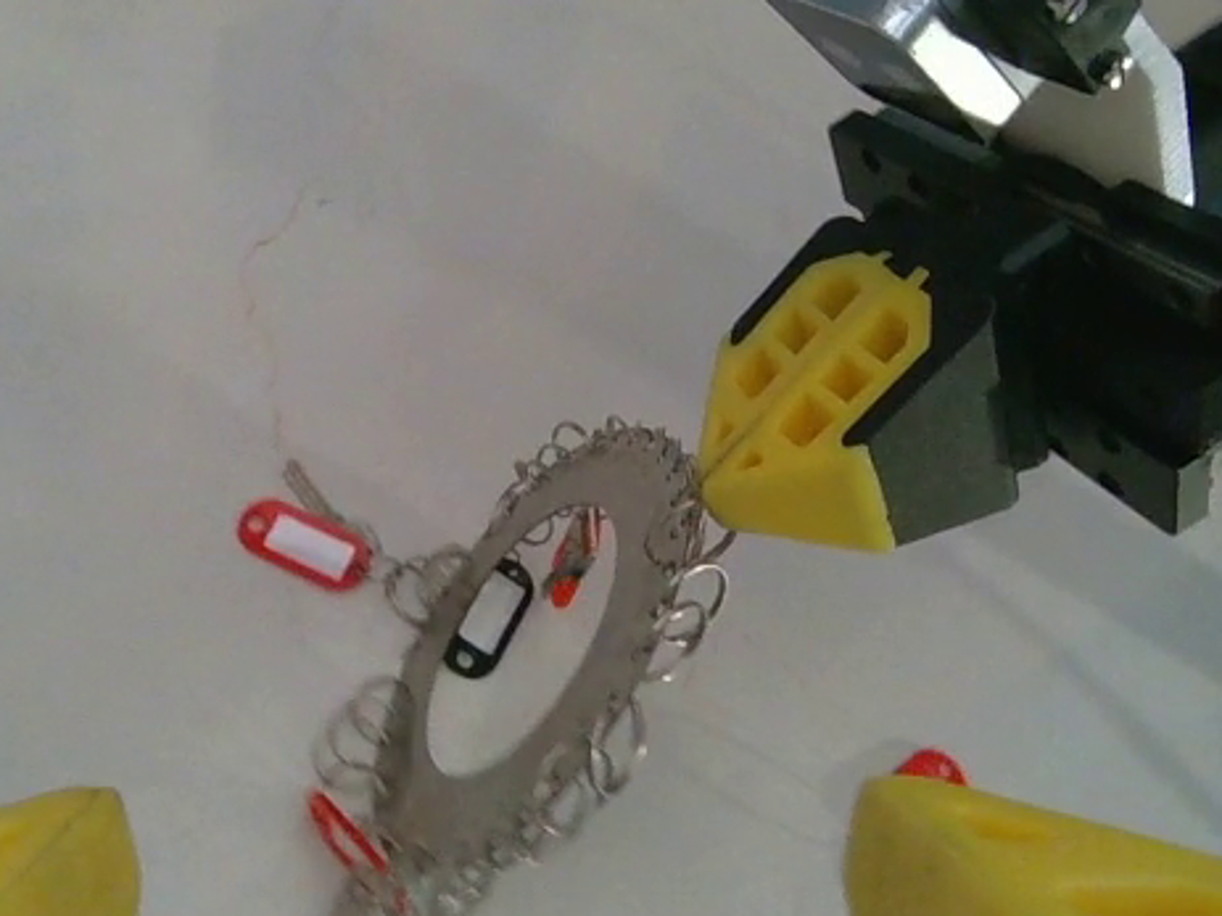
The true width of the red key tag at (286, 534) is 2.3 cm.
The red key tag at (286, 534) has a depth from the camera of 36.7 cm.
Taking its longest dimension, the red key tag at (286, 534) measures about 4.8 cm.
